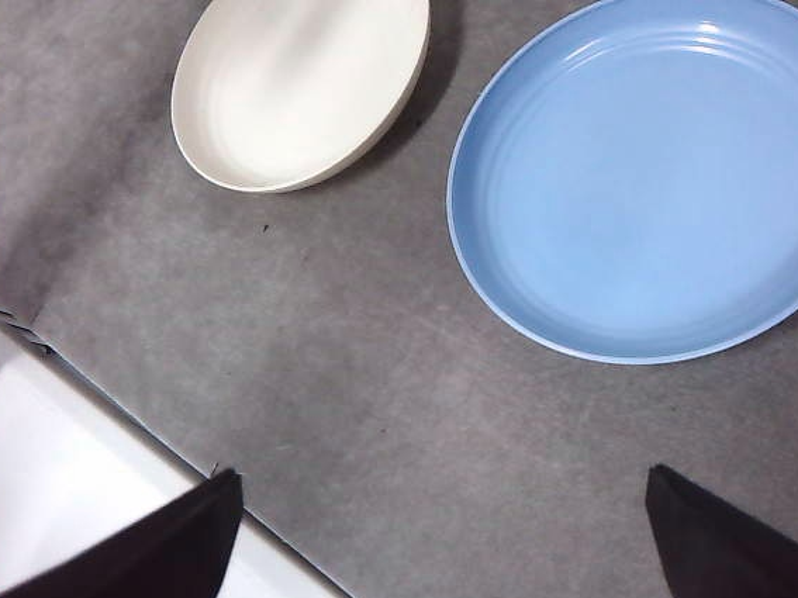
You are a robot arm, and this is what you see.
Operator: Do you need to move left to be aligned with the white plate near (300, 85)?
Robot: yep
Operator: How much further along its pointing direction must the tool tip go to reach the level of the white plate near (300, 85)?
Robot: approximately 0.369 m
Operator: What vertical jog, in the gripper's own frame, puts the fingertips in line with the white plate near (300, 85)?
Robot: up by 0.074 m
